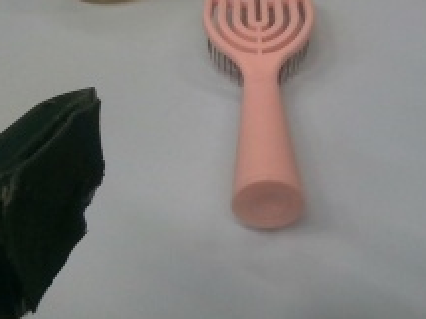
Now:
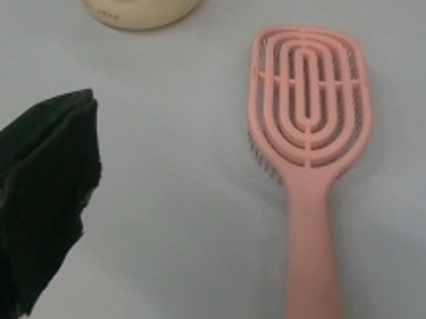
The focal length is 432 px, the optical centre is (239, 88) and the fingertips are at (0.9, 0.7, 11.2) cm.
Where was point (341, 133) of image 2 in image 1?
[288, 27]
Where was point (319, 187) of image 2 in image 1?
[270, 65]
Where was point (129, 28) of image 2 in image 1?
[104, 0]
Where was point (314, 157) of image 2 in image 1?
[264, 46]
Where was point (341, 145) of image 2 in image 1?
[288, 35]
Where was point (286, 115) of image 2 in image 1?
[239, 21]
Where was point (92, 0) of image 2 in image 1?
out of view
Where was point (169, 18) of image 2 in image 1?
out of view
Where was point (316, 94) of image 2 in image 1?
[265, 7]
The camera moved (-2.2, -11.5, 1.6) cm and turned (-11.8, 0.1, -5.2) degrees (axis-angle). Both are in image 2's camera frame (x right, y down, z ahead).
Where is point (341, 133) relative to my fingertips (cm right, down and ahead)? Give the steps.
Same point in image 1: (288, 27)
Lens distortion: small
With the camera's turn undone = (288, 27) rotated by (11.8, -0.1, 5.2) degrees = (300, -63)
Parallax in y = -63 − 133 = -196 px
Pixels from centre = -63 − 88 = -151 px
Depth = (focal length × move down − pixels from centre × move ahead) / parallax = (432 × (-11.5) − (-151) × 1.6) / (-196) = (-4968 − (-241.6)) / (-196) = -4726.4 / (-196) = 24.1 cm
Right of the camera = (x − centre x) × depth / focal length = (341 − 239) × 24.1 / 432 = 5.7 cm
Down from the camera = (y − centre y) × depth / focal length = (133 − 88) × 24.1 / 432 = 2.5 cm
From the fingertips = (right, down, depth) − fingertips = (5.7, 2.5, 24.1) − (0.9, 0.7, 11.2) = (4.8, 1.8, 12.9) cm
Between the fingers? no
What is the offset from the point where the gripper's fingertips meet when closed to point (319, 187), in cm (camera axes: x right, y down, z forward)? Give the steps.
Same point in image 1: (270, 65)
Lens distortion: small
With the camera's turn undone = (270, 65) rotated by (11.8, -0.1, 5.2) degrees = (276, -23)
Parallax in y = -23 − 187 = -210 px
Pixels from centre = -23 − 88 = -111 px
Depth = (focal length × move down − pixels from centre × move ahead) / parallax = (432 × (-11.5) − (-111) × 1.6) / (-210) = (-4968 − (-177.6)) / (-210) = -4790.4 / (-210) = 22.8 cm
Right of the camera = (x − centre x) × depth / focal length = (319 − 239) × 22.8 / 432 = 4.2 cm
Down from the camera = (y − centre y) × depth / focal length = (187 − 88) × 22.8 / 432 = 5.2 cm
From the fingertips = (right, down, depth) − fingertips = (4.2, 5.2, 22.8) − (0.9, 0.7, 11.2) = (3.3, 4.5, 11.6) cm
Between the fingers? no
